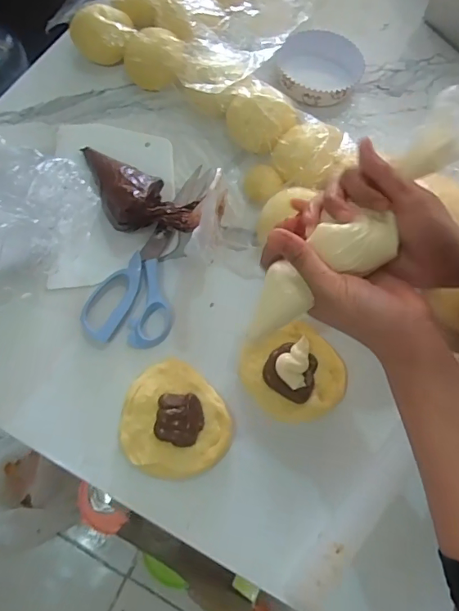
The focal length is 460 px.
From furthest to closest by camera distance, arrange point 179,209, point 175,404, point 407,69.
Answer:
point 407,69 → point 179,209 → point 175,404

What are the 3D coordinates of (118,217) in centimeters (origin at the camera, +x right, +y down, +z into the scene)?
(-10.2, -8.1, 40.9)

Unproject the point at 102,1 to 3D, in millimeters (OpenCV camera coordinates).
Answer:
(-152, -362, 494)

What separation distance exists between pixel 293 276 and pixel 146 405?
171mm

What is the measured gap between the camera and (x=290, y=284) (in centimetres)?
30.2

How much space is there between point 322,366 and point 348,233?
0.153 meters

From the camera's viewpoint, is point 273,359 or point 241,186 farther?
point 241,186

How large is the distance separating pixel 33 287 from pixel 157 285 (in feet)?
0.410

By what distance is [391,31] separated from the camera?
54.5 centimetres

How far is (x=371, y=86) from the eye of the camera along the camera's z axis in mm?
515

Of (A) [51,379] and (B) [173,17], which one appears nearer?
(A) [51,379]

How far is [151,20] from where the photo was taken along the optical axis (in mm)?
486

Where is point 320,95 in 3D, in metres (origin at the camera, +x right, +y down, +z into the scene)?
(0.103, -0.236, 0.482)

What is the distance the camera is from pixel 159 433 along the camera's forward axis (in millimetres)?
383

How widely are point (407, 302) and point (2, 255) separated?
271 mm

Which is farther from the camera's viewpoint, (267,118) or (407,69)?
(407,69)

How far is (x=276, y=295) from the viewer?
30.0 centimetres

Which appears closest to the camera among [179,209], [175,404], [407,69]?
[175,404]

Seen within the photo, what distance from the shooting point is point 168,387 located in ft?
1.300

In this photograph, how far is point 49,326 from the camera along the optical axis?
42.3cm

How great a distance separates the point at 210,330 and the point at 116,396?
0.322ft

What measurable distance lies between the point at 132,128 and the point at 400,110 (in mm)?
311

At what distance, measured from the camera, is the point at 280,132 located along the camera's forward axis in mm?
451
